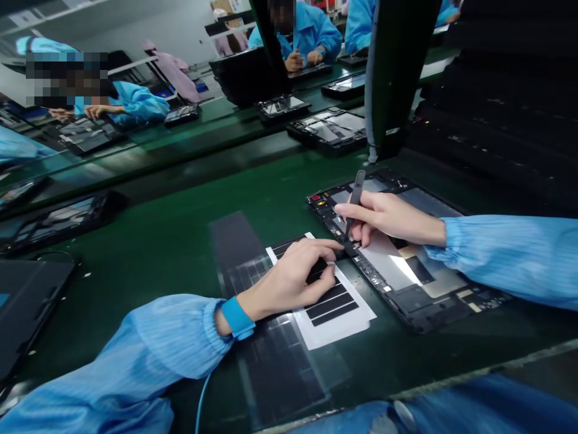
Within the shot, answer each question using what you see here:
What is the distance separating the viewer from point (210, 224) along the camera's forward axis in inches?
13.63

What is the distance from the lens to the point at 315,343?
186 mm

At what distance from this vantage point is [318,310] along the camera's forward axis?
204 millimetres

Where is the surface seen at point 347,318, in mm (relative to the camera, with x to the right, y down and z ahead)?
(61, 140, 193)

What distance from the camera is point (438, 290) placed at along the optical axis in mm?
173

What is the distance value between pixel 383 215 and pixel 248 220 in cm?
22.7

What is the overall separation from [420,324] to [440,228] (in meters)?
0.114

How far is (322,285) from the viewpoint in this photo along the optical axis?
0.194m

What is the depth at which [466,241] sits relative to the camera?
0.147 m

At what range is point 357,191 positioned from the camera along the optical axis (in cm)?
21.9

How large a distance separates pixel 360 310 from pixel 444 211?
184mm

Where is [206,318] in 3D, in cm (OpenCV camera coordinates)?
(-8.3, 13.7, 19.2)

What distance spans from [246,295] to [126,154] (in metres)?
1.115

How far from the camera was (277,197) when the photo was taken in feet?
1.200

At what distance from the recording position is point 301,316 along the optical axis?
0.674 feet

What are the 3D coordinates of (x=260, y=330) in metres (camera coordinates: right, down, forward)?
(-0.033, 0.172, 0.214)

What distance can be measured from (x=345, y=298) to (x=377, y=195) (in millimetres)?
155

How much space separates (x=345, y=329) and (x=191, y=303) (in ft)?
0.556
